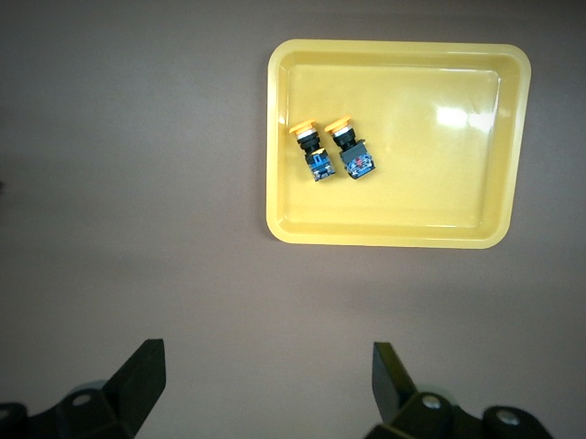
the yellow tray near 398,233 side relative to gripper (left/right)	Right
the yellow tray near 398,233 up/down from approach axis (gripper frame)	0.3 centimetres up
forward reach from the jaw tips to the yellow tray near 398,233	33.2 centimetres
